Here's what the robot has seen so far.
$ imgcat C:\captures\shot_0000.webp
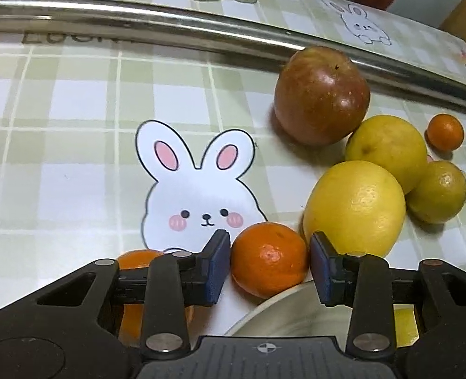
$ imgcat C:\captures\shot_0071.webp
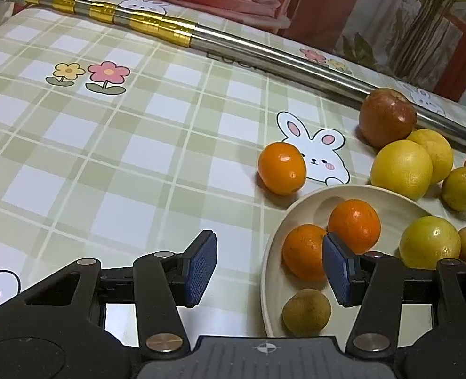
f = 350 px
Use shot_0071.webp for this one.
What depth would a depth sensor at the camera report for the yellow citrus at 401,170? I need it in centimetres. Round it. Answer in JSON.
{"answer_cm": 26}
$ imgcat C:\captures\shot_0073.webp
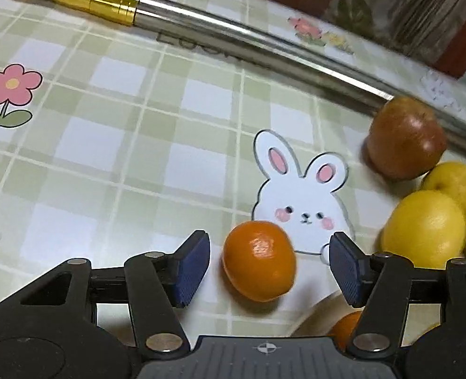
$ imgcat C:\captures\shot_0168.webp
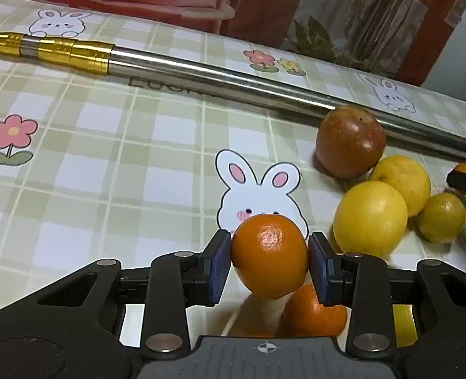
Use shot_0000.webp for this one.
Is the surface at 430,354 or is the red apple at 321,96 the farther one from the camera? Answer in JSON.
{"answer": "red apple at 321,96"}
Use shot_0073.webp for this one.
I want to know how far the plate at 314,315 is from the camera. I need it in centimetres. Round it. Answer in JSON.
{"answer_cm": 15}
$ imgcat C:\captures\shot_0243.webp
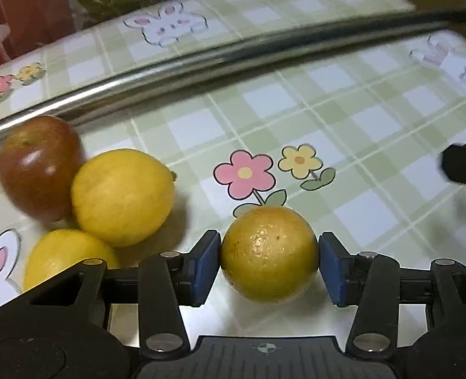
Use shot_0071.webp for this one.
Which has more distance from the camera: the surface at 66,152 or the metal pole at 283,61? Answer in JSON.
{"answer": "metal pole at 283,61"}
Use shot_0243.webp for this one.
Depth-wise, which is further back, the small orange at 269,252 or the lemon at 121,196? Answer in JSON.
{"answer": "lemon"}
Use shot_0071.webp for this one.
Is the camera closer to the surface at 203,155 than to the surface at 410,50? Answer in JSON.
{"answer": true}
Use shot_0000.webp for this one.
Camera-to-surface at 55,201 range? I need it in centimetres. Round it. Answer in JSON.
{"answer_cm": 16}
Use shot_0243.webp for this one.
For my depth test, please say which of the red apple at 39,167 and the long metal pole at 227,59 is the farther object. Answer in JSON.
{"answer": "long metal pole"}
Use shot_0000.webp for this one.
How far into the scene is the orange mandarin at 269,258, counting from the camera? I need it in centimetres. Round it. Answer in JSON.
{"answer_cm": 15}
